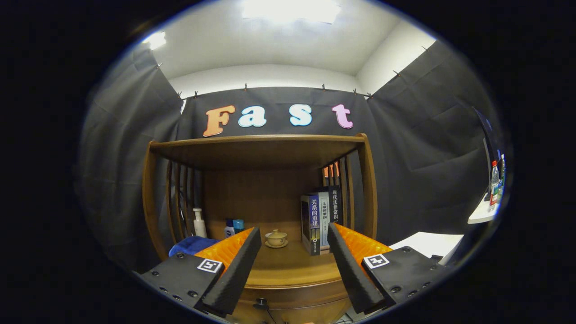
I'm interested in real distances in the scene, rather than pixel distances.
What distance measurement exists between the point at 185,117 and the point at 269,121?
0.81 metres

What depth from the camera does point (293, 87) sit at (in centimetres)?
126.5

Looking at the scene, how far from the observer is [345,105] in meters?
1.31

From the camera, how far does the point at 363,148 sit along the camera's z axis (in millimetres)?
329

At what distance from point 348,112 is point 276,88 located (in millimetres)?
758

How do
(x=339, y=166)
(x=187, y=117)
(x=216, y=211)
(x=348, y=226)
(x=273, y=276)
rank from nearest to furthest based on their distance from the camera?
(x=273, y=276) < (x=348, y=226) < (x=339, y=166) < (x=216, y=211) < (x=187, y=117)

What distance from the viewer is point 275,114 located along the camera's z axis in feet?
3.76

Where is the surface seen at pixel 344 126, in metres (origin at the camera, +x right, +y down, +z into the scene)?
(0.486, -0.435, 1.229)

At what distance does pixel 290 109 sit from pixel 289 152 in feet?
3.14

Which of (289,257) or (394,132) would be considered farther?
(394,132)

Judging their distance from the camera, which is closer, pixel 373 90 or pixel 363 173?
pixel 363 173

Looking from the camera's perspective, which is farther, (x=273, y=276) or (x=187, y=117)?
(x=187, y=117)

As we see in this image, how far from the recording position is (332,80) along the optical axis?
1.62 metres

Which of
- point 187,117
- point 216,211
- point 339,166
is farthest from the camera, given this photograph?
point 187,117

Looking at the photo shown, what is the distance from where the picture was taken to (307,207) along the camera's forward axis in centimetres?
45.8

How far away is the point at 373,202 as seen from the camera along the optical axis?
282mm

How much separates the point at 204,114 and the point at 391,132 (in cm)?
171.4

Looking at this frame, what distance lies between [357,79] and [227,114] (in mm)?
2056

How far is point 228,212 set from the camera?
57.4 cm

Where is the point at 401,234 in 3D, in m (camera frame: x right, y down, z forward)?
(0.893, 0.615, 0.818)

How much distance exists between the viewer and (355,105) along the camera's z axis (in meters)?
1.34

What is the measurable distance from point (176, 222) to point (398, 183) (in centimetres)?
142.4

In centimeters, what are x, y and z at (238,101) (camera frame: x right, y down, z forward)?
(-47.1, -68.2, 113.4)
